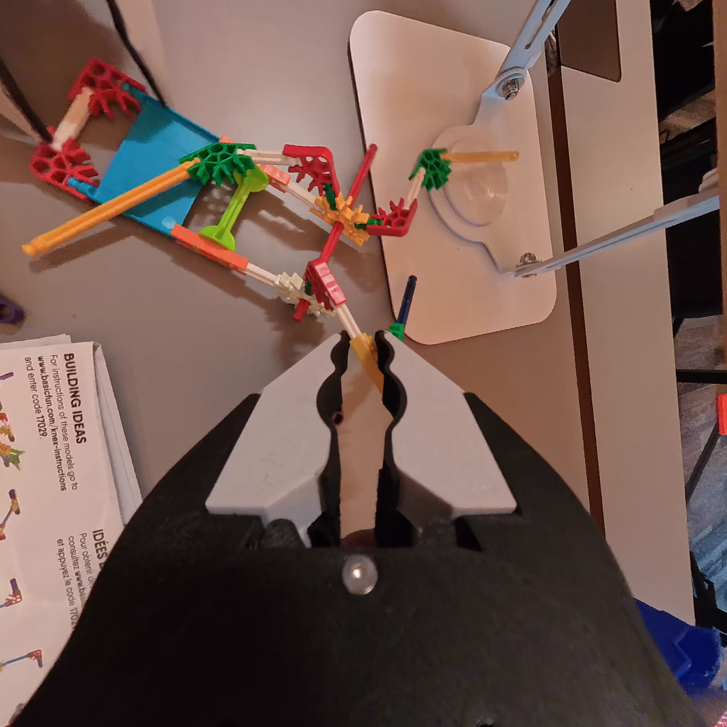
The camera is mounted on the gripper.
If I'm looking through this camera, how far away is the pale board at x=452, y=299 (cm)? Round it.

Close to 23 centimetres.

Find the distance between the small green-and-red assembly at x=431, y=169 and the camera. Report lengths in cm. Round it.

It's roughly 19 centimetres from the lens.

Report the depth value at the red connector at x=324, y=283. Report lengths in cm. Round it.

The red connector at x=324, y=283 sits about 14 centimetres away.

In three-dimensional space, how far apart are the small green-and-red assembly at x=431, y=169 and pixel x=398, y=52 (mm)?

Straight line: 101 millimetres.

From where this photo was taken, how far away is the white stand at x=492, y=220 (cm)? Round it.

Approximately 24 centimetres.

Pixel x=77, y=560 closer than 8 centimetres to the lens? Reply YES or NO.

NO

